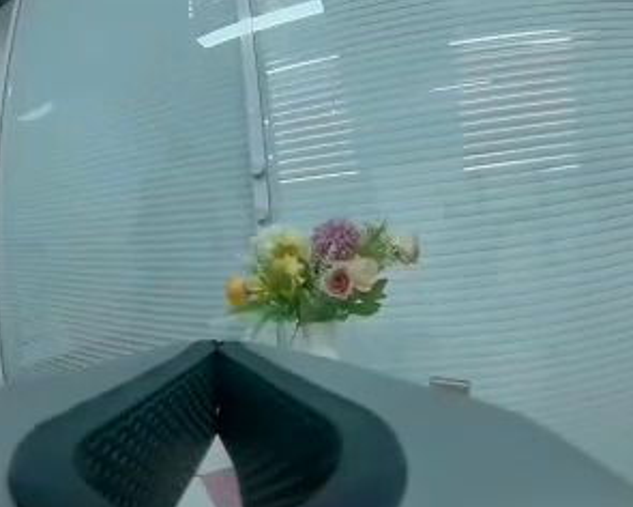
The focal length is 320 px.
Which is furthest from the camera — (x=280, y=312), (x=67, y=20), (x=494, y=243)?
(x=67, y=20)

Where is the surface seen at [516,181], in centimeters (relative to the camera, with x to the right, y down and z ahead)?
(38.0, -11.7, 59.1)

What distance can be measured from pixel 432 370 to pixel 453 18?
27.56 inches

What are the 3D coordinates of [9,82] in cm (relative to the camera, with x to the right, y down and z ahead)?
(-116.8, -62.3, 76.9)

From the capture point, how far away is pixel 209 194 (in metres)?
0.692

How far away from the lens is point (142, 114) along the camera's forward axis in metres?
0.698

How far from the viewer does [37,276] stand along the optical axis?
798 mm

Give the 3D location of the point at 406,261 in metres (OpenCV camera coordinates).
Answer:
(0.118, 0.011, 0.444)

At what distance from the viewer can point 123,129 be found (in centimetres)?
70.9

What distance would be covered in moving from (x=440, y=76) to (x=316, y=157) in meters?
0.300

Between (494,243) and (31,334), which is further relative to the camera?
(31,334)

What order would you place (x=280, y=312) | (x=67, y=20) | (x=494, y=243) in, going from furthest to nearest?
(x=67, y=20) > (x=494, y=243) > (x=280, y=312)

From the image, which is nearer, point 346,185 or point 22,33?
point 346,185

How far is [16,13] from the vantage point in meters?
0.733

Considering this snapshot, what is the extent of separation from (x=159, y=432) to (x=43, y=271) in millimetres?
1066

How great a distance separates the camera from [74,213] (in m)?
0.755

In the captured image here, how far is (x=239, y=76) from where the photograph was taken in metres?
0.656

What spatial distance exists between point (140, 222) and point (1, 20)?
1582 millimetres

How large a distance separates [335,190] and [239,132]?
0.252 metres

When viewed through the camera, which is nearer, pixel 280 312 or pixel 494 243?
pixel 280 312

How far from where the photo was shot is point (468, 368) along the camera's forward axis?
0.643m

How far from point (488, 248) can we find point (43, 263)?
1.161 meters

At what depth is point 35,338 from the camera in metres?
0.822
